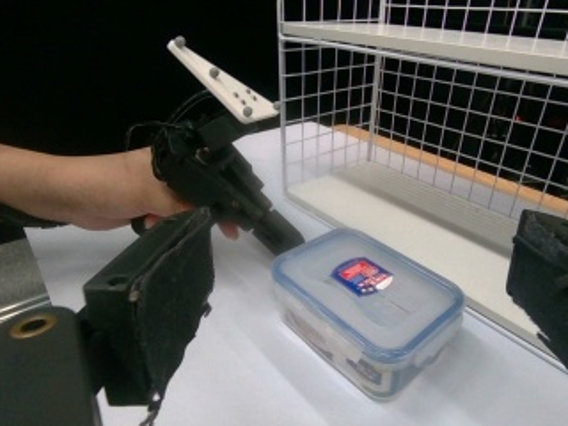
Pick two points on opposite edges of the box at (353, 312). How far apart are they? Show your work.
Physical size ≈ 9.7 cm
Endpoints: (319, 354), (401, 254)
Size in pixels = sqrt((401 - 319)^2 + (354 - 254)^2) = 129 px
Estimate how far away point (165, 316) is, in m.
0.07
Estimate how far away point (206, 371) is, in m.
0.26
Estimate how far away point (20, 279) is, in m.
1.33
